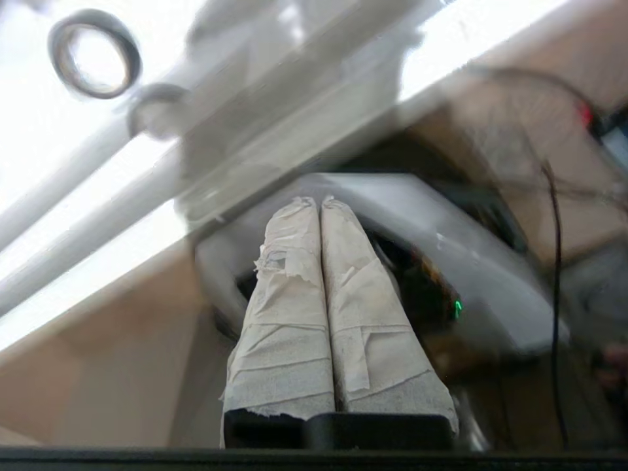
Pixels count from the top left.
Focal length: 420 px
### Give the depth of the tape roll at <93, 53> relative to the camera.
290 millimetres

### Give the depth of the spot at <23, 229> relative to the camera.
407 millimetres

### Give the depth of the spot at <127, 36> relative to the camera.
284 millimetres

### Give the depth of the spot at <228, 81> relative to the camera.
310 millimetres

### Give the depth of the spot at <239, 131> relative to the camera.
339 millimetres

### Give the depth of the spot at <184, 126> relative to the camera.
334 millimetres

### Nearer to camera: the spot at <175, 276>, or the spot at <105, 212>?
The spot at <105, 212>

